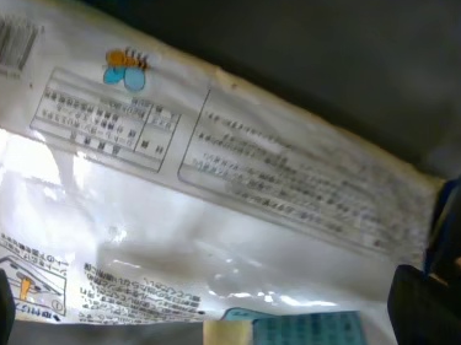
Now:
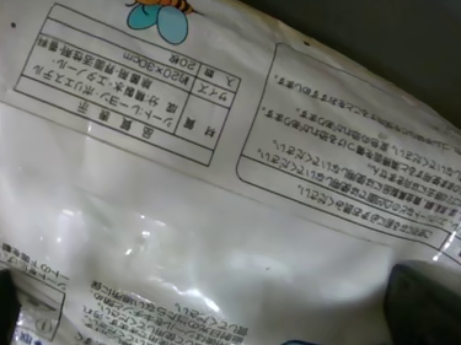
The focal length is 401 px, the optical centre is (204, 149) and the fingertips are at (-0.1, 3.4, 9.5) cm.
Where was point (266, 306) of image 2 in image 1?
[211, 280]
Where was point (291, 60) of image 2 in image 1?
[219, 101]
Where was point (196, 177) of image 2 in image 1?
[150, 180]
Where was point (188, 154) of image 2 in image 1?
[144, 164]
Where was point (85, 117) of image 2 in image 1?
[74, 142]
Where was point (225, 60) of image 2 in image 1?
[170, 101]
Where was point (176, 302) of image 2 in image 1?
[144, 277]
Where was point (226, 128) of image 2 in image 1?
[171, 146]
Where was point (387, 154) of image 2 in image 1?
[288, 164]
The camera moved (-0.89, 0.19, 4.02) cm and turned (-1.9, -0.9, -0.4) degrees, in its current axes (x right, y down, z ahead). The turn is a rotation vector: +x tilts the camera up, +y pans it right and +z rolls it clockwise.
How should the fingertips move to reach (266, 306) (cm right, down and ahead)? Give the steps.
Same point in image 1: (211, 280)
Lens distortion: small
With the camera's turn undone = (211, 280) rotated by (1.9, 0.9, 0.4) degrees = (216, 266)
Disparity in x = 216 - 266 = -50 px
Pixels from centre = 216 - 204 = 12 px
Depth = (focal length × move right - pixels from centre × move ahead) / disparity = (401 × (-0.89) - 12 × 4.02) / (-50) = (-356.89 - 48.24) / (-50) = -405.13 / (-50) = 8.1 cm
Right of the camera = (x - centre x) × depth / focal length = (266 - 204) × 8.1 / 401 = 1.3 cm
Down from the camera = (y - centre y) × depth / focal length = (306 - 149) × 8.1 / 401 = 3.2 cm
From the fingertips = (right, down, depth) - fingertips = (1.3, 3.2, 8.1) - (-0.1, 3.4, 9.5) = (1.4, -0.2, -1.4) cm
If I closed now, would that point be between the fingertips? yes
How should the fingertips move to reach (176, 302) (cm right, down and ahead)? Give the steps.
Same point in image 1: (144, 277)
Lens distortion: small
With the camera's turn undone = (144, 277) rotated by (1.9, 0.9, 0.4) degrees = (150, 262)
Disparity in y = 262 - 302 = -40 px
Pixels from centre = 262 - 149 = 113 px
Depth = (focal length × move down - pixels from centre × move ahead) / disparity = (401 × 0.19 - 113 × 4.02) / (-40) = (76.19 - 454.26) / (-40) = -378.07 / (-40) = 9.5 cm
Right of the camera = (x - centre x) × depth / focal length = (176 - 204) × 9.5 / 401 = -0.7 cm
Down from the camera = (y - centre y) × depth / focal length = (302 - 149) × 9.5 / 401 = 3.6 cm
From the fingertips = (right, down, depth) - fingertips = (-0.7, 3.6, 9.5) - (-0.1, 3.4, 9.5) = (-0.6, 0.2, 0.0) cm
If I closed now, would that point be between the fingertips? yes
